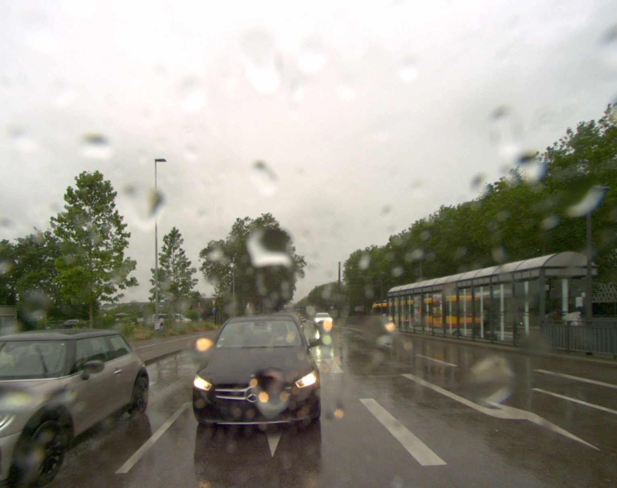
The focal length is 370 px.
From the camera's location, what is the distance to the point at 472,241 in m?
53.3

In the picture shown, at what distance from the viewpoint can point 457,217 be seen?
2318 inches

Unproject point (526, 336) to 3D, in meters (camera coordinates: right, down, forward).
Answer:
(7.42, 3.22, 12.93)

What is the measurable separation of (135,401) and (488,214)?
45280 millimetres

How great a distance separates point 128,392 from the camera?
501cm

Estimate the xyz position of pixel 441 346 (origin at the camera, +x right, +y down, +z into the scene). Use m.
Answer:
(5.88, 4.55, 16.34)

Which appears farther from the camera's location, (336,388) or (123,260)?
(123,260)

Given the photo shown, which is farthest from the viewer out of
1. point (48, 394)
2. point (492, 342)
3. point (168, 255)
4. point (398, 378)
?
point (168, 255)

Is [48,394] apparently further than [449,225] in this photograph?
No

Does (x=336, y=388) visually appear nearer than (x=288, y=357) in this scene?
No

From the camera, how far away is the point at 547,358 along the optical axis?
10.9 m

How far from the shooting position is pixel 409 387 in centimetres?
770

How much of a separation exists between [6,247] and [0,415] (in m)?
68.0

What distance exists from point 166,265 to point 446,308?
21983mm

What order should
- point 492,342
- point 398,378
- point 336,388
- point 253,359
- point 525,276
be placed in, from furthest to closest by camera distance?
point 492,342, point 525,276, point 398,378, point 336,388, point 253,359

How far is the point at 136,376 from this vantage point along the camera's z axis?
211 inches

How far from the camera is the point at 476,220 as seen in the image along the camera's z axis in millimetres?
44882

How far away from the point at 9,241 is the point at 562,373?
70497 mm

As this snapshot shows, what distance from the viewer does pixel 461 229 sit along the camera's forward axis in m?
52.8

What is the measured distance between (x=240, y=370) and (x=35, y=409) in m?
2.37

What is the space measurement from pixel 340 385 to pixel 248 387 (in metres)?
4.31

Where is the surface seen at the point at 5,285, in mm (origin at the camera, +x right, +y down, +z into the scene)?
(-46234, 6045, 52496)

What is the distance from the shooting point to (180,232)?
29.9 m
